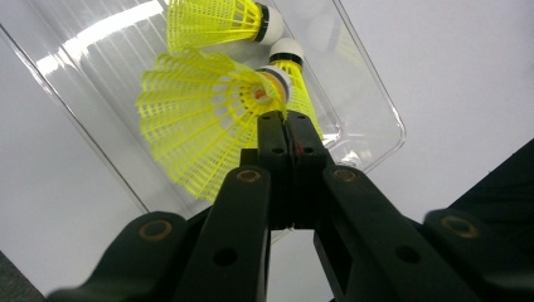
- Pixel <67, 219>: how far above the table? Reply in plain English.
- Pixel <67, 219> is 0 millimeters above the table.
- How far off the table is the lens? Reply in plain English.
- The camera is 220 millimeters above the table.
